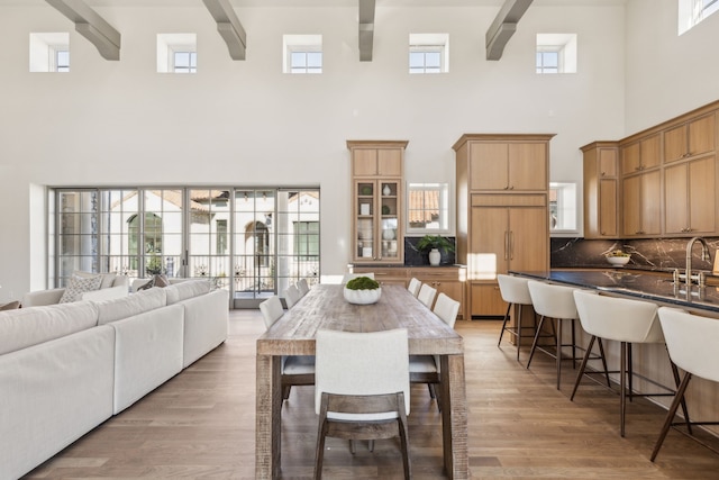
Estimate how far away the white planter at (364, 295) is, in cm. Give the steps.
Endpoints: (343, 295), (380, 295)
Physical size ≈ 27.2 cm
Size in pixels = 380 - 343 = 37 px
Focal length ≈ 350 px
Depth = focal length · physical size / size in pixels = 350 · 27.2 / 37 = 257.3 cm
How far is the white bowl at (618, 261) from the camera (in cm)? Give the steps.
Endpoints: (605, 258), (630, 258)
Physical size ≈ 38.1 cm
Size in pixels = 630 - 605 = 25 px
Depth = focal length · physical size / size in pixels = 350 · 38.1 / 25 = 533.4 cm
